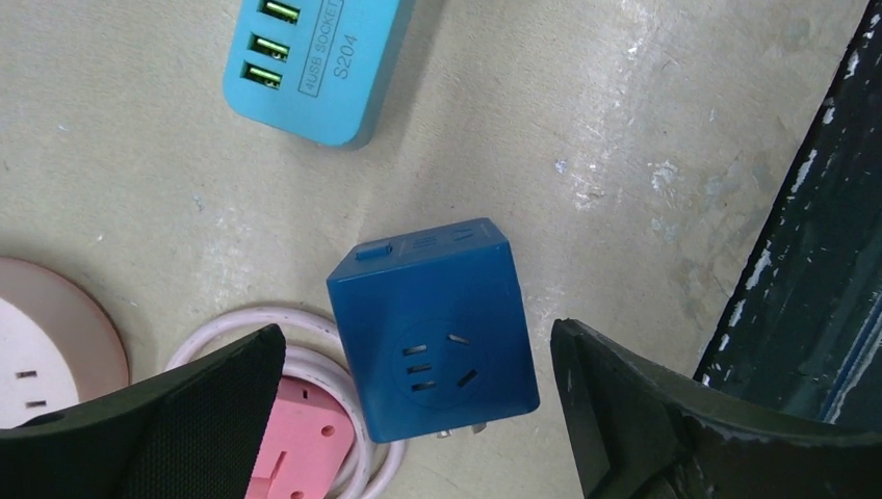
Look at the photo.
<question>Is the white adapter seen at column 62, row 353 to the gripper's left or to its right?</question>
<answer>left</answer>
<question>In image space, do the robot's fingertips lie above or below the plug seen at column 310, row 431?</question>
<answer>above</answer>
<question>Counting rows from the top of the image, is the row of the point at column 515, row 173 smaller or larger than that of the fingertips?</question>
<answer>smaller</answer>
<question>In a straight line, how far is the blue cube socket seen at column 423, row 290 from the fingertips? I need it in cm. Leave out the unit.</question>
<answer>1.9</answer>
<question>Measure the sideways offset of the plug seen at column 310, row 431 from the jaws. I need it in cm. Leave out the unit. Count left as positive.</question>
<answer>+5.0</answer>
